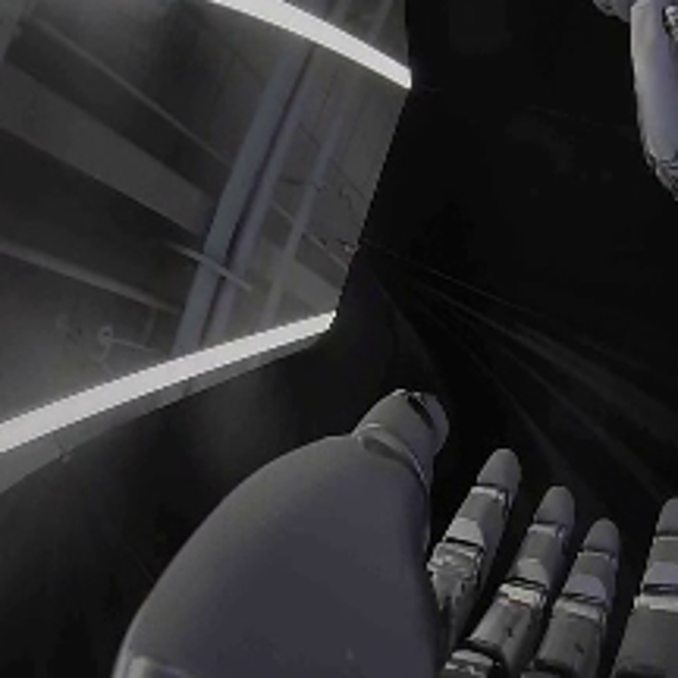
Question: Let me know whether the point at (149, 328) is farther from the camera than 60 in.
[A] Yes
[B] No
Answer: A

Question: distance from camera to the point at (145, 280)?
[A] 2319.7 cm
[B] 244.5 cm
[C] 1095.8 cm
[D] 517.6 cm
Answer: B

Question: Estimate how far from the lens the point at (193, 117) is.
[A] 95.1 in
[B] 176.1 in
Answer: A

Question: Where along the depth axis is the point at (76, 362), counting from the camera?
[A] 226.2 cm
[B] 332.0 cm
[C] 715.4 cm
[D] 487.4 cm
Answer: A

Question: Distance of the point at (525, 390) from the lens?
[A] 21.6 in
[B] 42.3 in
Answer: B

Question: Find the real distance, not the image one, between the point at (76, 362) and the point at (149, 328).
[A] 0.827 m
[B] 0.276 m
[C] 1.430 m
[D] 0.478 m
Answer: D

